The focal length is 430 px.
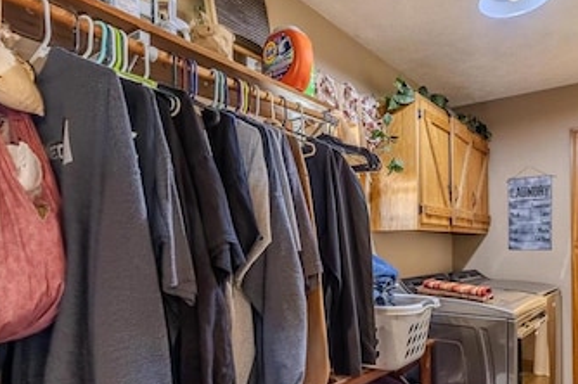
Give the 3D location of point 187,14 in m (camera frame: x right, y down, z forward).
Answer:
(-0.34, -0.61, 1.68)

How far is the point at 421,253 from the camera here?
9.59 feet

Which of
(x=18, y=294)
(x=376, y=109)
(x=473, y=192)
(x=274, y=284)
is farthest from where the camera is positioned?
(x=473, y=192)

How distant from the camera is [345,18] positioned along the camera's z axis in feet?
7.73

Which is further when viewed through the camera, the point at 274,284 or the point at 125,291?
the point at 274,284

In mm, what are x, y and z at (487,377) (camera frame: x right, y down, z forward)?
(1030, 964, 2025)

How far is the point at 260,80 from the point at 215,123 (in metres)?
0.36

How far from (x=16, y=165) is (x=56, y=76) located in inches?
8.0

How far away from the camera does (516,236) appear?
3.17 meters

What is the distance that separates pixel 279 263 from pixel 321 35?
5.28 ft

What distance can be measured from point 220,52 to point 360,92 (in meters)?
1.35

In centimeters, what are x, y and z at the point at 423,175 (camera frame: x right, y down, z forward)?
(78, -8, 242)

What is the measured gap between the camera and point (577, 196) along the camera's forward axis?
2.92m

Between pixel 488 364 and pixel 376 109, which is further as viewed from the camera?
pixel 376 109

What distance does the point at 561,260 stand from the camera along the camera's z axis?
9.65 ft

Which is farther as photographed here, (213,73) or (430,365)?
(430,365)

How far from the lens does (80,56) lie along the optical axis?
991mm

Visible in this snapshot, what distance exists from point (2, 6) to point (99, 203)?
0.46 m

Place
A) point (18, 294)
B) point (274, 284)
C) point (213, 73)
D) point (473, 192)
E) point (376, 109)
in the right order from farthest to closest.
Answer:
point (473, 192), point (376, 109), point (213, 73), point (274, 284), point (18, 294)

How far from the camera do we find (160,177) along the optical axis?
0.89m

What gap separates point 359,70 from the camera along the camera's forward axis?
8.48ft

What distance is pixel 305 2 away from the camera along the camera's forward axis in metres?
2.24

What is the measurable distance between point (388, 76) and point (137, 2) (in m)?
1.95
